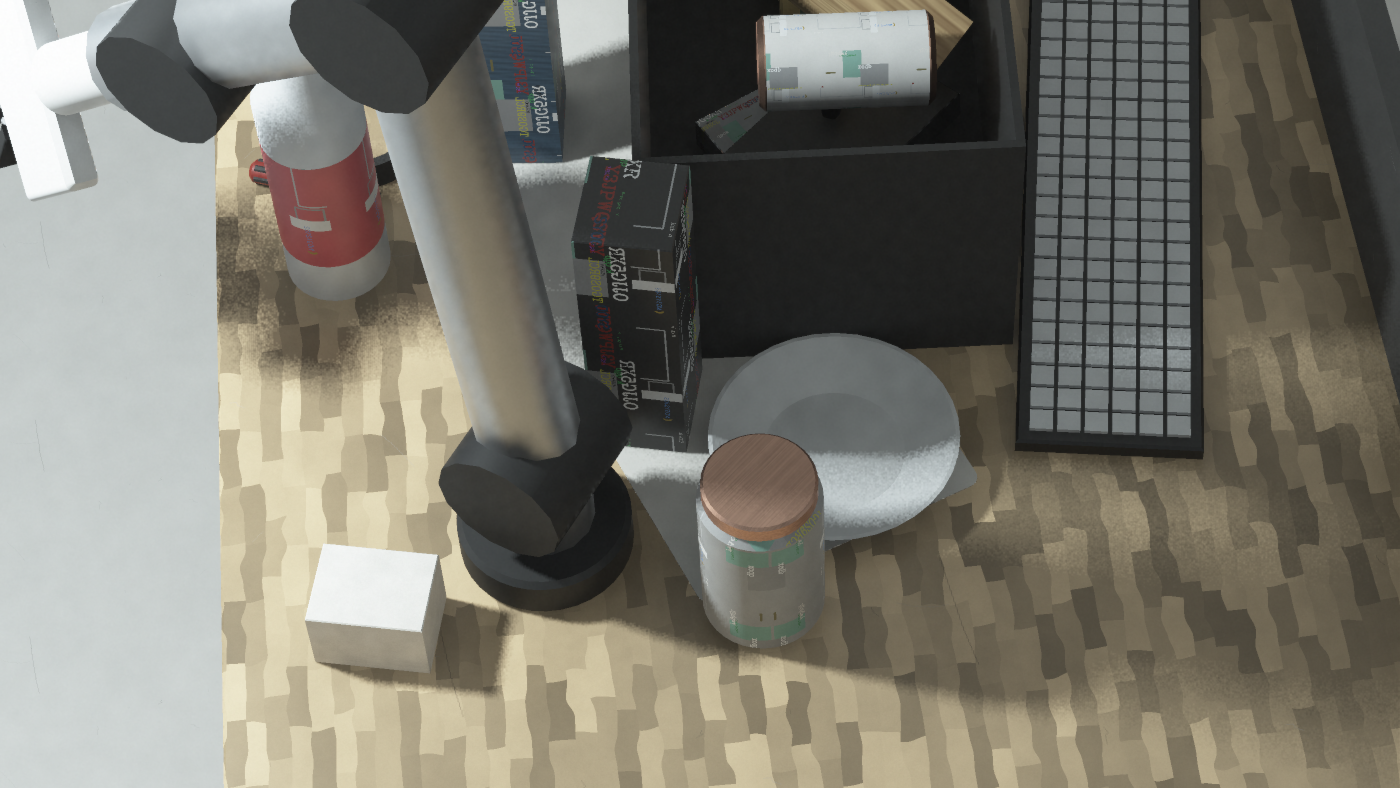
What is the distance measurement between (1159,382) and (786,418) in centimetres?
26.2

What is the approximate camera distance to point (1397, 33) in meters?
3.548

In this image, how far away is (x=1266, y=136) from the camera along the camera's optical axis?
2.470 m

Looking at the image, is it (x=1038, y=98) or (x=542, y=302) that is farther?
(x=1038, y=98)

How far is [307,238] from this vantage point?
2.355 meters

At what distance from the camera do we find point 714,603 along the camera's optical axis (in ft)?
7.230

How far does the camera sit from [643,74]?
2366mm

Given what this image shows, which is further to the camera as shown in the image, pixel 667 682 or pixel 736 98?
pixel 736 98

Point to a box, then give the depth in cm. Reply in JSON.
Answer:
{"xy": [640, 294], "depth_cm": 217.8}

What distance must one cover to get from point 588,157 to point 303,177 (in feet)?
0.873

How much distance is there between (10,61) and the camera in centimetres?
219.4

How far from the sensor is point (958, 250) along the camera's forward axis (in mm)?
2276

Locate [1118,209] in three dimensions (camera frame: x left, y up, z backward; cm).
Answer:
(-30.4, 13.4, -241.3)

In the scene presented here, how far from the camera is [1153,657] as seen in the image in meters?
2.214

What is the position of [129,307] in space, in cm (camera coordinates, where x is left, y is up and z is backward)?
(58.4, 8.8, -339.7)

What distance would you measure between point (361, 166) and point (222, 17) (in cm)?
33.6

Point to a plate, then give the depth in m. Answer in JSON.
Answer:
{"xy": [849, 424], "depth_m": 2.326}

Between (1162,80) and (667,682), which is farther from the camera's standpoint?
(1162,80)

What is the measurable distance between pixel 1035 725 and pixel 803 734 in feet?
0.502
